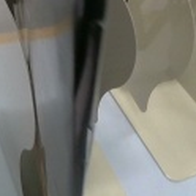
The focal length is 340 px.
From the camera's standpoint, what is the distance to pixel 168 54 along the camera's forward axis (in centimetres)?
28.6

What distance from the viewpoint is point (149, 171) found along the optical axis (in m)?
0.320

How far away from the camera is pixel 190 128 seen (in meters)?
0.363

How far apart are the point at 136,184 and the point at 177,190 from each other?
0.037 metres

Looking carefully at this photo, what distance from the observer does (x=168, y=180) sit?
12.46 inches

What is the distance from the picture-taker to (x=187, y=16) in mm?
261

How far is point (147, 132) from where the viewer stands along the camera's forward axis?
0.351 meters

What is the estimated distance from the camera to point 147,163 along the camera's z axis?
326 mm

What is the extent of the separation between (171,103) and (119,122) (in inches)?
2.70

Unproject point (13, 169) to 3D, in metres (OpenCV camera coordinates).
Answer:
(-0.068, 0.057, 0.272)

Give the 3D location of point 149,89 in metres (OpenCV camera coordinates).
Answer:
(0.047, -0.008, 0.320)

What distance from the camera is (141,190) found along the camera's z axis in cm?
30.6
